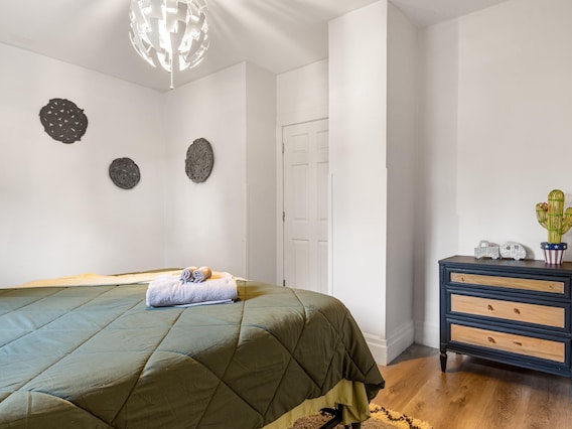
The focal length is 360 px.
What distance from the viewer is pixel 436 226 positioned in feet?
9.76

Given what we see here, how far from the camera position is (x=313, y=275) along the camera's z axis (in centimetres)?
373

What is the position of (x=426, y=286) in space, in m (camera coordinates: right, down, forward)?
(1.19, 0.61, 3.02)

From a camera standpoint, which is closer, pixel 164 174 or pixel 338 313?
pixel 338 313

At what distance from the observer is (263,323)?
1288 mm

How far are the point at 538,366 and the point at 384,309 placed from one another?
960mm

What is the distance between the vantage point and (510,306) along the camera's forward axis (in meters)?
2.24

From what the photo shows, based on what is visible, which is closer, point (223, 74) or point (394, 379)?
point (394, 379)

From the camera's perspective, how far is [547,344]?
83.2 inches

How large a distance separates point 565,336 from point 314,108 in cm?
279

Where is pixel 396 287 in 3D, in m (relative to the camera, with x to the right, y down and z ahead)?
(0.86, 0.57, 2.78)

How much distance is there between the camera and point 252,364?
1.16m

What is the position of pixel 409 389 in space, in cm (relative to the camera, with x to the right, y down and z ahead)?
(78, 110, 224)

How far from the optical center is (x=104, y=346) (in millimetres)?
1039

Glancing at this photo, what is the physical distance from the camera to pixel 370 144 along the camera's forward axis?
271cm

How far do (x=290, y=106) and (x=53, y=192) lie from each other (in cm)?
260

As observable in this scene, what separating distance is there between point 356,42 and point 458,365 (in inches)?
100

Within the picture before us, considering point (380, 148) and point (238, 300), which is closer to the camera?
point (238, 300)

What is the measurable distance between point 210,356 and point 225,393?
12 cm

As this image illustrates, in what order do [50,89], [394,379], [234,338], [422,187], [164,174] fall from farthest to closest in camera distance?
[164,174] → [50,89] → [422,187] → [394,379] → [234,338]

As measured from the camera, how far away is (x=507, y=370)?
2.50m

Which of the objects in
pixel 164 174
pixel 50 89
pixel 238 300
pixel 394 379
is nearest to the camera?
pixel 238 300

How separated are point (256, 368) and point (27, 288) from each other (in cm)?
144
